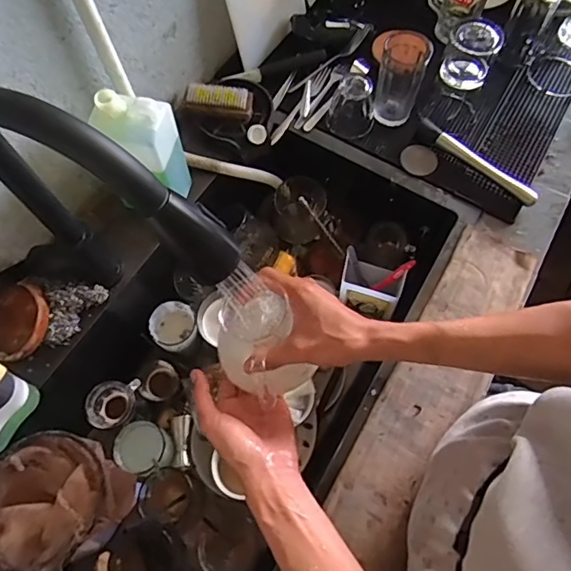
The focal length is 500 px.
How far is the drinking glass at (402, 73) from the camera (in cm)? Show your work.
Edge pixels: (403, 31), (398, 127)
Real span ~ 15.3 cm
Apparent span = sqrt((403 - 398)**2 + (127 - 31)**2) = 96 px
Distance from the camera = focal length * real span / apparent span = 500 * 15.3 / 96 = 79.7 cm
